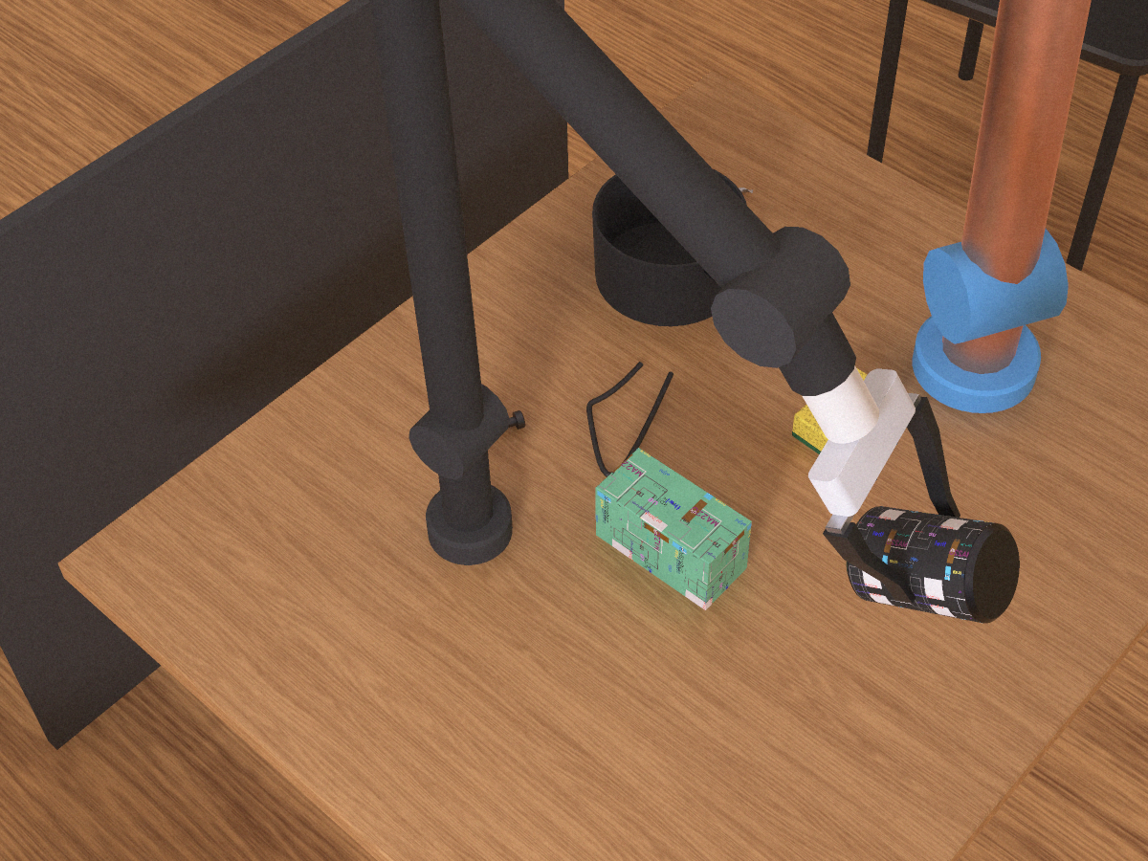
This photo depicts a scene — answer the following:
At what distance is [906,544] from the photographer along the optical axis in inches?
50.18

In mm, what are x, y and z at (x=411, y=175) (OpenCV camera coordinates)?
(-125, -197, 1331)

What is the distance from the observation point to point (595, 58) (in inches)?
44.35

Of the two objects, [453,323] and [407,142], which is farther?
[453,323]

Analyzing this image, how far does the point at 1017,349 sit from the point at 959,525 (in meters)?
0.61

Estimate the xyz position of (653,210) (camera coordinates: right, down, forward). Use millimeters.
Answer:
(53, -145, 1133)

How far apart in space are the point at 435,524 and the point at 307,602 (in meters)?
0.14

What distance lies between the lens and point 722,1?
133.05 inches

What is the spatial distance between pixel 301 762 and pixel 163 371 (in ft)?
2.29

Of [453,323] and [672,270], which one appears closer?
[453,323]

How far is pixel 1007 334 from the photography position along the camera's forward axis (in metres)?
1.76

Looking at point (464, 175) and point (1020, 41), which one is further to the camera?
point (464, 175)

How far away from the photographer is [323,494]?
175.8 centimetres

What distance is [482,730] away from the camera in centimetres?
158.0

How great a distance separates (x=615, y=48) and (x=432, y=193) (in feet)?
6.66

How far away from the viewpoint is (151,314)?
6.642 feet

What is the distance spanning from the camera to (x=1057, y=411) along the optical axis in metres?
1.81

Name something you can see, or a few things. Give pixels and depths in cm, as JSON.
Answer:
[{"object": "can", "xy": [940, 562], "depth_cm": 125.1}]
